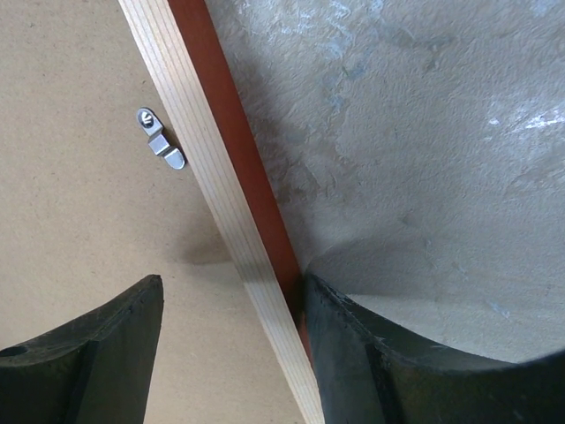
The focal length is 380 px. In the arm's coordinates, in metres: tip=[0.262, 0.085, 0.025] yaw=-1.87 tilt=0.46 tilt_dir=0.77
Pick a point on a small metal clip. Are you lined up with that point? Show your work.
Small metal clip: at (153, 127)
Where the gripper would land: (242, 268)
Offset right in the picture ≈ -0.033 m
Offset up in the picture ≈ 0.056 m
Picture right, in the arm's axes = (cos(yaw), sin(yaw)) = (cos(-1.87), sin(-1.87)) = (-0.295, -0.956)
Picture up, in the arm's axes = (-sin(yaw), cos(yaw)) = (0.956, -0.295)
Move = offset right * picture right + offset up * picture up = -0.033 * (-0.295, -0.956) + 0.056 * (0.956, -0.295) = (0.063, 0.015) m
Target = tip + move = (0.262, 0.085) + (0.063, 0.015) = (0.325, 0.100) m
Length of the move = sqrt(0.063^2 + 0.015^2) = 0.065 m
Lined up (within 0.02 m)? 0.065 >= 0.02, so no
